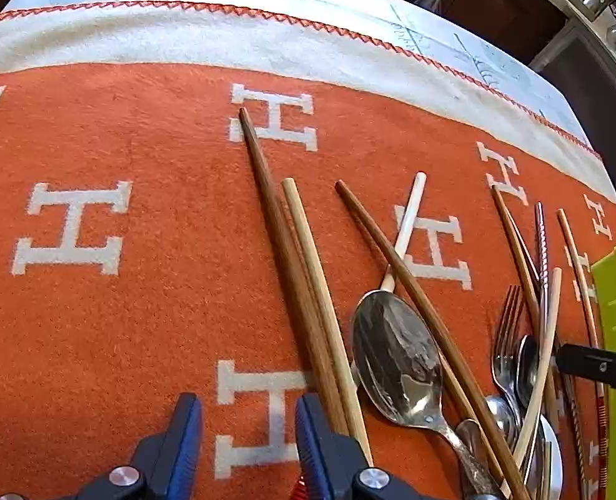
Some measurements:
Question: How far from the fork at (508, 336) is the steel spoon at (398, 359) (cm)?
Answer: ~8.9 cm

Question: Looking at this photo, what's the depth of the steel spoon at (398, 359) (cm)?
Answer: ~14.9 cm

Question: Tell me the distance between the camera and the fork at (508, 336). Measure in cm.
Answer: ~19.3 cm

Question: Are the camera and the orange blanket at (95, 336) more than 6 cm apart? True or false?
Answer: True

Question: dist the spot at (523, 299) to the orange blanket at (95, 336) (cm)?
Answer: ~23.1 cm

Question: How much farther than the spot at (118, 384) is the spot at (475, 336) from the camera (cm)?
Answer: ~6.7 cm

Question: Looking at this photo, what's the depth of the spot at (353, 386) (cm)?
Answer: ~14.0 cm

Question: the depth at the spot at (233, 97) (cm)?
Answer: ~19.4 cm

